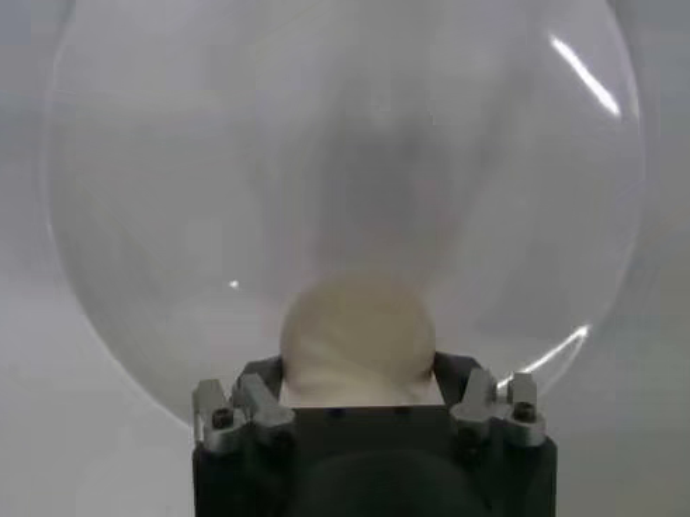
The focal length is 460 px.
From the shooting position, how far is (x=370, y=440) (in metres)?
0.148

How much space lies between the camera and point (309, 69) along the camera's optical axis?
25.3 centimetres

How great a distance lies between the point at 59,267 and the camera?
25.4 centimetres

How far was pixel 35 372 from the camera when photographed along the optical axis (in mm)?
258

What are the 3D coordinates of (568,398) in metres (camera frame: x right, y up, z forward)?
(0.146, -0.091, 0.297)

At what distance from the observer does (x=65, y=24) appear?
0.795ft

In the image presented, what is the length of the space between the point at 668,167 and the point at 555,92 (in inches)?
3.69

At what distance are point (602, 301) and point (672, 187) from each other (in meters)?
0.089

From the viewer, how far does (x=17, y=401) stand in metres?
0.259

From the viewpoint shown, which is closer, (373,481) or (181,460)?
(373,481)

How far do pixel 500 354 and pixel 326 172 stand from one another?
15.2 cm

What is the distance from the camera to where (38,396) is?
10.23 inches

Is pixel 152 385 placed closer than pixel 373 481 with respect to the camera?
No

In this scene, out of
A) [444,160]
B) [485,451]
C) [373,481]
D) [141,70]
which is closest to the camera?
[373,481]

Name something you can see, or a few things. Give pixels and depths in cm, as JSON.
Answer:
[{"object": "plate", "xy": [151, 212], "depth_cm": 24.9}]

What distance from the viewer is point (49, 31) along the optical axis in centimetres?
24.1

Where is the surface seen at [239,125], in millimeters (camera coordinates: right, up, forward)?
(-57, 72, 252)

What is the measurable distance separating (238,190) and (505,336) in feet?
0.592
